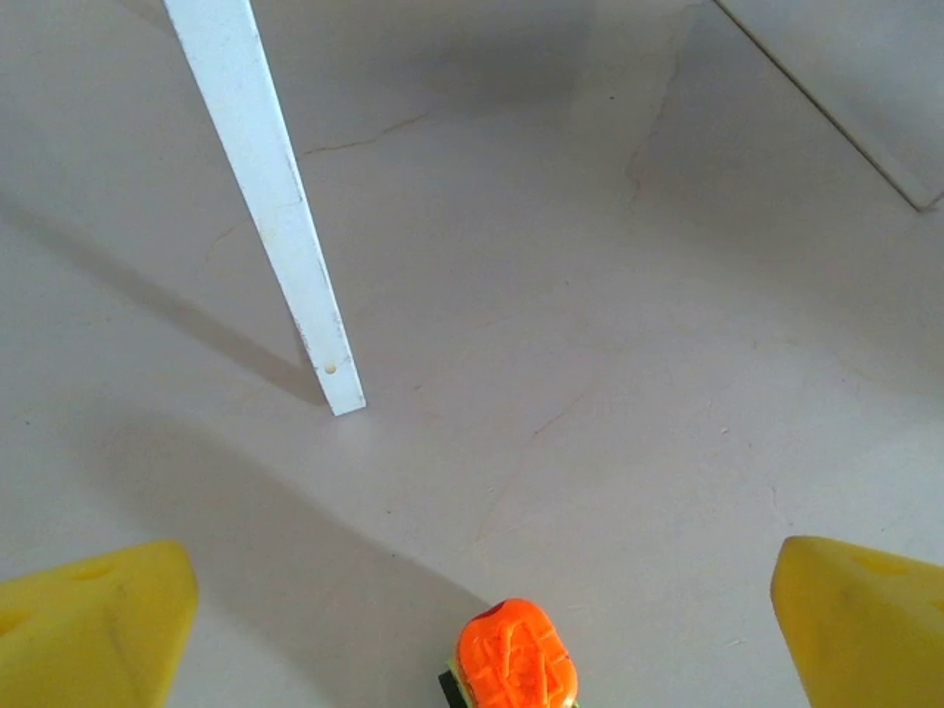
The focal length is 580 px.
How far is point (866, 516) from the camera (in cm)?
19.7
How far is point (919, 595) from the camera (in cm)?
7.0
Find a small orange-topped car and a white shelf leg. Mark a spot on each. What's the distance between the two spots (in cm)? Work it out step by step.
Small orange-topped car: at (511, 667), depth ≈ 13.7 cm
White shelf leg: at (282, 221), depth ≈ 12.1 cm
Gap in the image plane ≈ 11.3 cm
Depth gap = 13.7 − 12.1 = 1.6 cm
Straight-line distance = √(gap in the image plane² + depth gap²) = √(11.3² + 1.6²) = 11.4 cm
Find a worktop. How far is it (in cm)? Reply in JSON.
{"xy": [664, 368], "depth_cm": 22.2}
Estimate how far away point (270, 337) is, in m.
0.219
